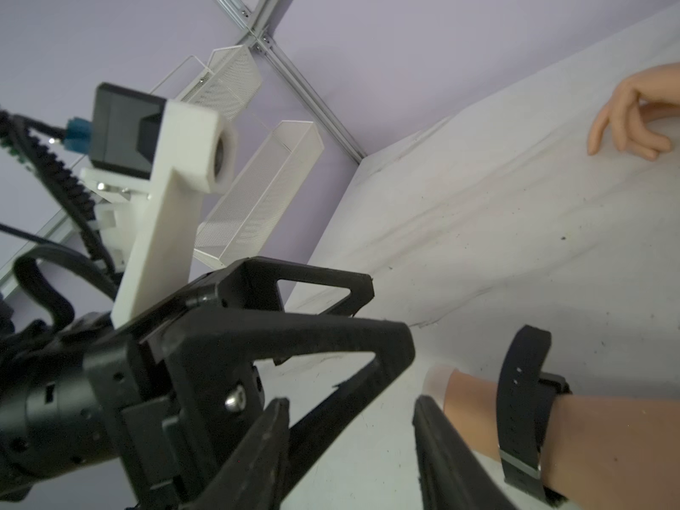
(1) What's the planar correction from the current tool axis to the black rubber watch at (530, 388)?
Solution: right 101 millimetres; down 49 millimetres
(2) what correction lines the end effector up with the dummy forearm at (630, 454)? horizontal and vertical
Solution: right 146 millimetres; down 67 millimetres
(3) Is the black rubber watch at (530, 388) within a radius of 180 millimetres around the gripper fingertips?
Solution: yep
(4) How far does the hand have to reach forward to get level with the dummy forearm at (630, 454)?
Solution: 27 millimetres
